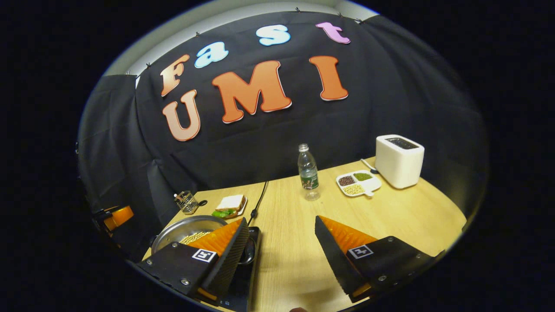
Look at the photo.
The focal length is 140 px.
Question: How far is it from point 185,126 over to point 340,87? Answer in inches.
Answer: It comes to 35.7 in.

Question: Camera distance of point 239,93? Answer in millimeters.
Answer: That's 600 mm.

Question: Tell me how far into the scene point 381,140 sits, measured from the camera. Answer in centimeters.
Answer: 41.7 cm or so.

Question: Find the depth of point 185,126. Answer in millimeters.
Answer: Depth: 661 mm.

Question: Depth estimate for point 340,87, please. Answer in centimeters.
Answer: It's 59.4 cm away.

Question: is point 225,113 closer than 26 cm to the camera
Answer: no

